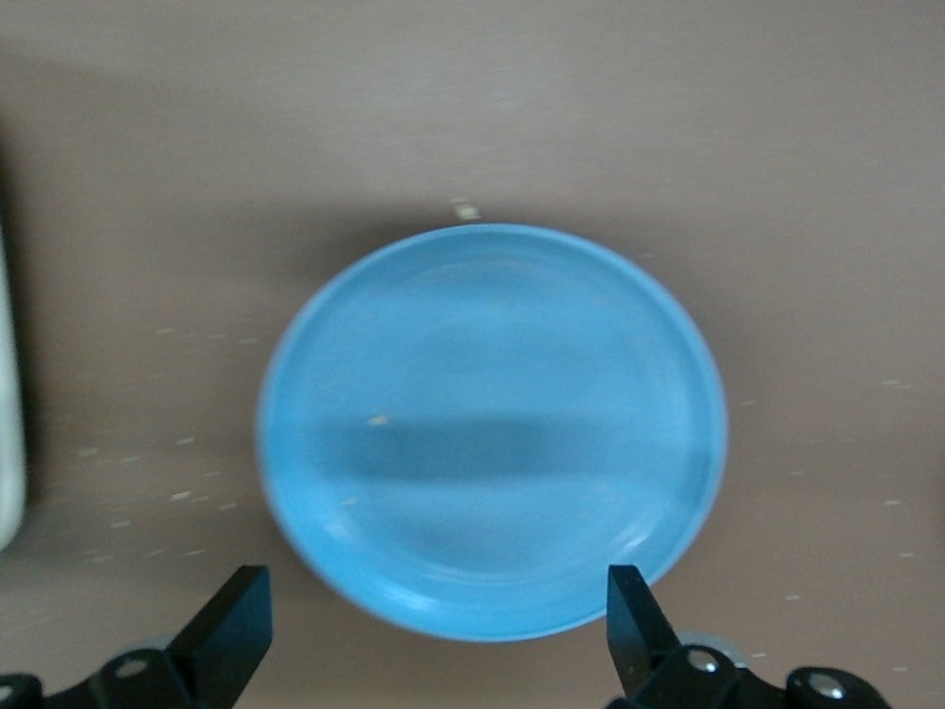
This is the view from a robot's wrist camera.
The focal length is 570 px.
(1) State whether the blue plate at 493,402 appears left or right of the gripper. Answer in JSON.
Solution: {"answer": "right"}
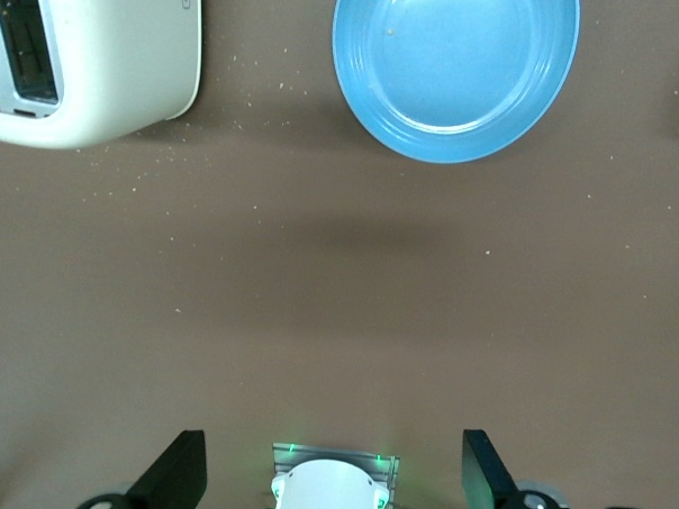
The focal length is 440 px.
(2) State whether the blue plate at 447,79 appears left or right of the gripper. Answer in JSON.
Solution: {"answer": "right"}
